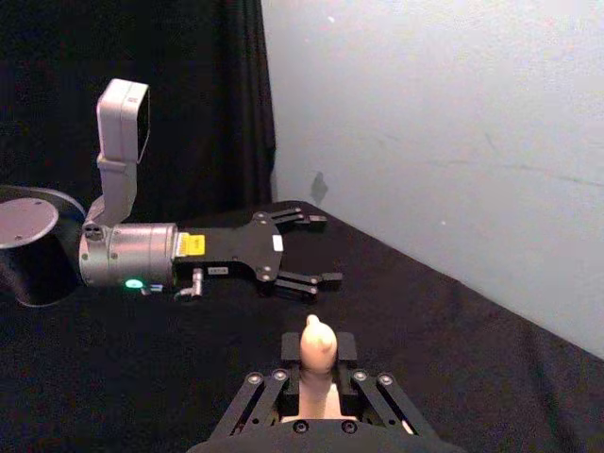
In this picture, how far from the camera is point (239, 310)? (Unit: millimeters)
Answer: 481
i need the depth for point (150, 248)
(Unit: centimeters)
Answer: 31.3
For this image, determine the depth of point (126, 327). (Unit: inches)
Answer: 17.6
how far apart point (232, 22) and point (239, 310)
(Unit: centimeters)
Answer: 70.2
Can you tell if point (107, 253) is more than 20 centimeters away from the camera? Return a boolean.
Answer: True
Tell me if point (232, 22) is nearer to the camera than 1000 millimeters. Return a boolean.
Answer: True
